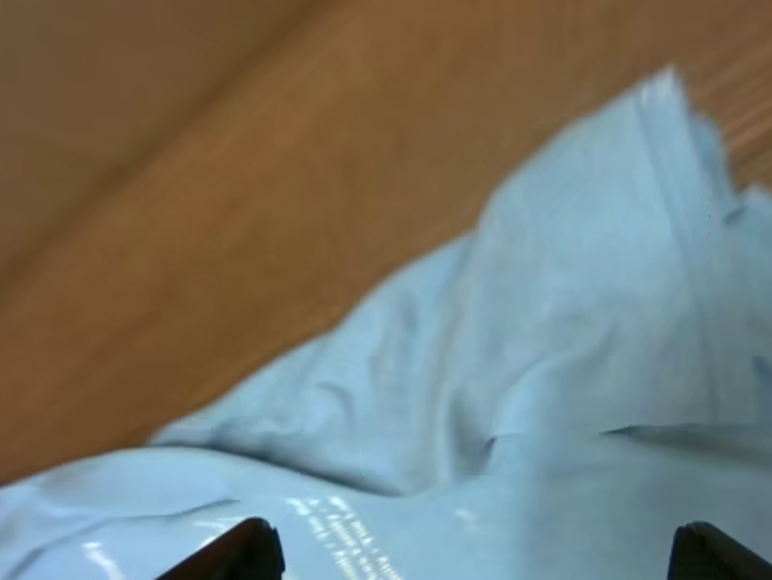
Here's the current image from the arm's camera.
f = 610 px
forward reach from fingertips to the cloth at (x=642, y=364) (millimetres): 144
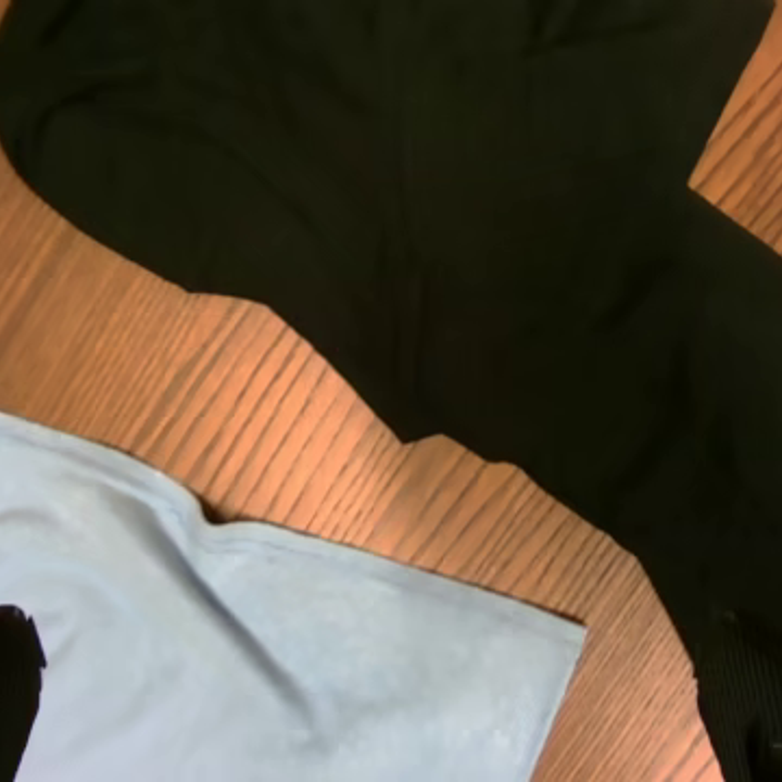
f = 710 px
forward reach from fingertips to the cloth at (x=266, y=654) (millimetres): 178
